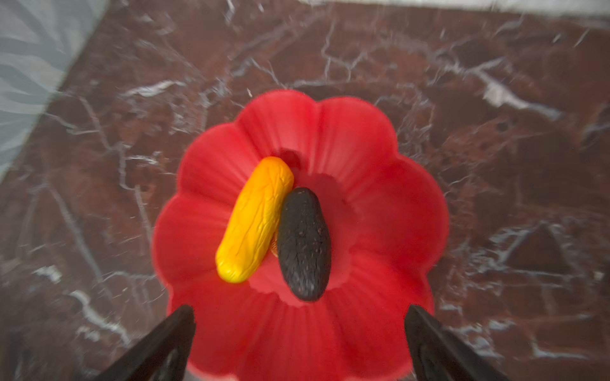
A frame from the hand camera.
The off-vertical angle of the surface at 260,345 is 52°.
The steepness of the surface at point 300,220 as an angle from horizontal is 19°.
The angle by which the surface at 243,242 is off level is 24°.
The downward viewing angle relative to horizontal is 71°.
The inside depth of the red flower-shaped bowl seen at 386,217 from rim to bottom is 2in.
